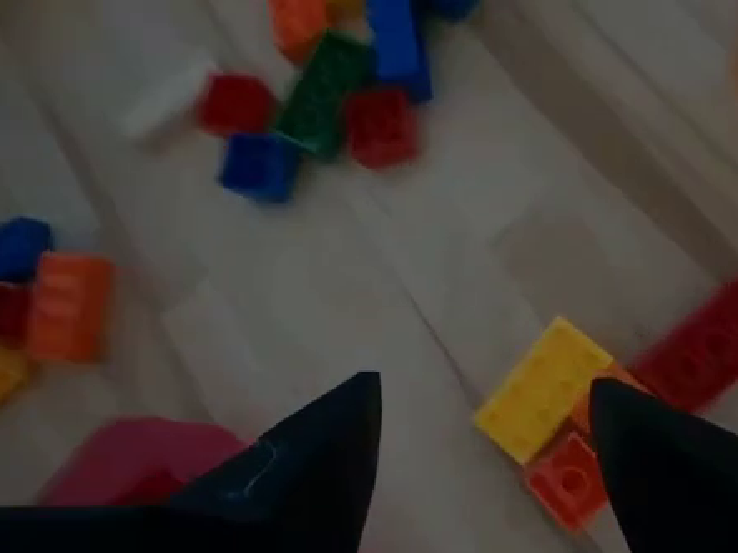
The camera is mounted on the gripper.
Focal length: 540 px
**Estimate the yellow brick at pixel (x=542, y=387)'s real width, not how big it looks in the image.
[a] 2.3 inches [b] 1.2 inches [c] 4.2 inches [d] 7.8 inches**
b

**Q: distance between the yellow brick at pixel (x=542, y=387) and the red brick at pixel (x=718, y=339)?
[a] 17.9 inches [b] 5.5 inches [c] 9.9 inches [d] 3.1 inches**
d

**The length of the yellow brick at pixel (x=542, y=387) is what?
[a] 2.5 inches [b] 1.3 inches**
a

